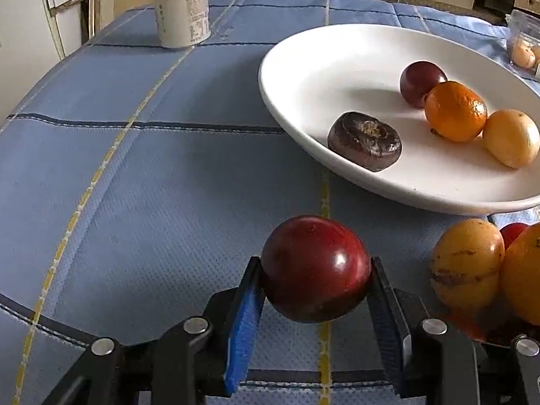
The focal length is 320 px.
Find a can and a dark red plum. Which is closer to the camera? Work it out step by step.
Can: pixel (183, 9), depth ≈ 29.0 cm
Dark red plum: pixel (315, 269), depth ≈ 9.8 cm
Comparison: 9.8 < 29.0
Answer: dark red plum
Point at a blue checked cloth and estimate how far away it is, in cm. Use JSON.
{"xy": [149, 195], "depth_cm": 17.8}
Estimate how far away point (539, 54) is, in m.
0.38
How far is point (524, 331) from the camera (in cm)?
11.5
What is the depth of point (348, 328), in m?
0.14
